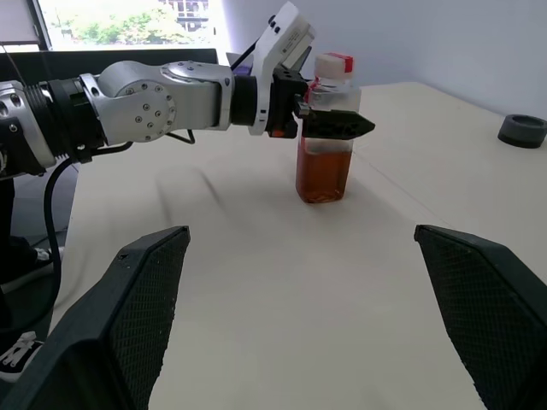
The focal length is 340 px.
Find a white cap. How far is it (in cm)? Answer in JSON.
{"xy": [333, 66], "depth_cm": 32.1}
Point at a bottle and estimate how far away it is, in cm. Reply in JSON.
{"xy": [323, 160], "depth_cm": 37.2}
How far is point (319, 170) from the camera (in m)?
0.379
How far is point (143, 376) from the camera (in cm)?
6.8
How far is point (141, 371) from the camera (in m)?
0.068
